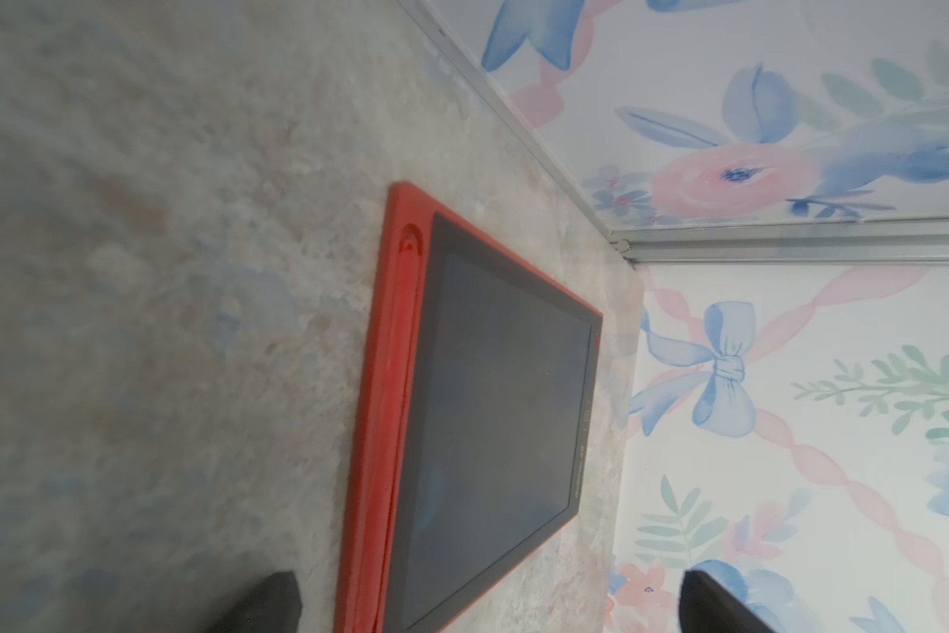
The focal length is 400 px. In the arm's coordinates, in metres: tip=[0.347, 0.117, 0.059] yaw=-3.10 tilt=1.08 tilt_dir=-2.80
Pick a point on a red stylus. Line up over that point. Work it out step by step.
Red stylus: pixel (386, 421)
Going straight down, the gripper lands at: (368, 535)
Offset right in the picture ~ 0.009 m
Offset up in the picture ~ 0.030 m
Picture right, in the arm's axes = (cos(yaw), sin(yaw)) = (cos(-3.10), sin(-3.10)) = (-0.999, -0.042)
Picture up, in the arm's axes = (-sin(yaw), cos(yaw)) = (0.042, -0.999)
Move = offset right * picture right + offset up * picture up = 0.009 * (-0.999, -0.042) + 0.030 * (0.042, -0.999) = (-0.008, -0.030) m
Goal = tip + move = (0.347, 0.117) + (-0.008, -0.030) = (0.339, 0.087) m
Distance to move = sqrt((-0.008)**2 + (-0.030)**2) = 0.031 m
Lined up before the move (within 0.02 m)? 0.031 >= 0.02, so no
